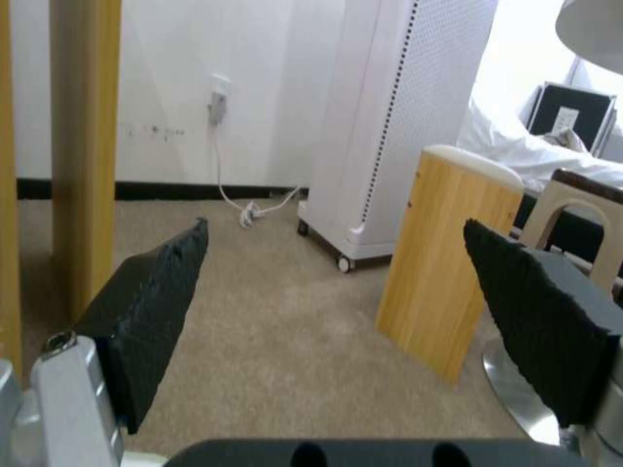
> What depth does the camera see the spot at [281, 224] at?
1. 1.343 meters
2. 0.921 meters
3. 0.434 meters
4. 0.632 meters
1
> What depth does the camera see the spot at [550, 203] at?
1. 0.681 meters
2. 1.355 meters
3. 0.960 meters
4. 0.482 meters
2
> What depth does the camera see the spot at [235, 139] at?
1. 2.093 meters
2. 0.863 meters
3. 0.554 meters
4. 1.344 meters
4
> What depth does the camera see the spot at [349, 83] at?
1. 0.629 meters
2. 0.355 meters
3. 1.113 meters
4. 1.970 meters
3
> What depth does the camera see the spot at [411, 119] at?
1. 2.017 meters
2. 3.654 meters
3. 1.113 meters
3
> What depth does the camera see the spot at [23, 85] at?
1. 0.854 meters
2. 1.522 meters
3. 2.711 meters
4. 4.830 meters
1
